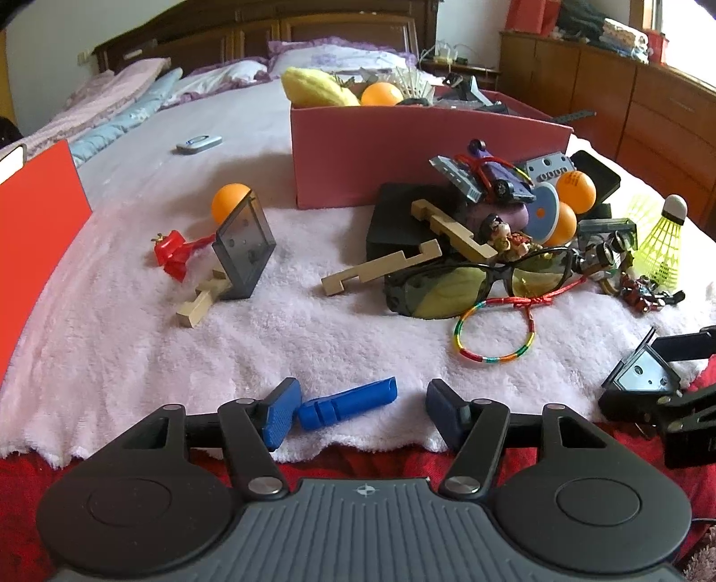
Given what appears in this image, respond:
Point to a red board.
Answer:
(36, 224)

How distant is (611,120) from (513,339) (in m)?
1.544

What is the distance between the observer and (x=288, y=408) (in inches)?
4.99

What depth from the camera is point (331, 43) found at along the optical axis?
52.94 inches

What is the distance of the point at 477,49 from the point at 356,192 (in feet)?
6.970

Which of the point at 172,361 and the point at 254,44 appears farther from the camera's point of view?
the point at 254,44

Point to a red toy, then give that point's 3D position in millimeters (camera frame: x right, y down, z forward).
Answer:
(175, 251), at (-151, -44, 232)

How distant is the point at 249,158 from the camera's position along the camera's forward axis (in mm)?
396

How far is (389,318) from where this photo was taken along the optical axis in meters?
0.195

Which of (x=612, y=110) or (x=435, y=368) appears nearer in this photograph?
(x=435, y=368)

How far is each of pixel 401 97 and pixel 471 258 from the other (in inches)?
7.02

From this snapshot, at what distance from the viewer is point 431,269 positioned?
196mm

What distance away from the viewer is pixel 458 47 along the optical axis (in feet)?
4.895

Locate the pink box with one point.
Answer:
(403, 148)

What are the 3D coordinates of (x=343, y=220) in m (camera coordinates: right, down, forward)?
(-0.018, -0.071, 0.271)

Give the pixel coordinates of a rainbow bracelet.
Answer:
[492, 331]

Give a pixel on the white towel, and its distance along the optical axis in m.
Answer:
(269, 340), 0.179 m

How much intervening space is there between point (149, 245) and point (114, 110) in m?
1.141

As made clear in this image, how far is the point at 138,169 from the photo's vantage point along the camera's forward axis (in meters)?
0.428

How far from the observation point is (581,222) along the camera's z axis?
0.256 m

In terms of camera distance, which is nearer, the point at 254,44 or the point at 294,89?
the point at 294,89

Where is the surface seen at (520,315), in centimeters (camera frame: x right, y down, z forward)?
(9.7, 0.5, 19.6)
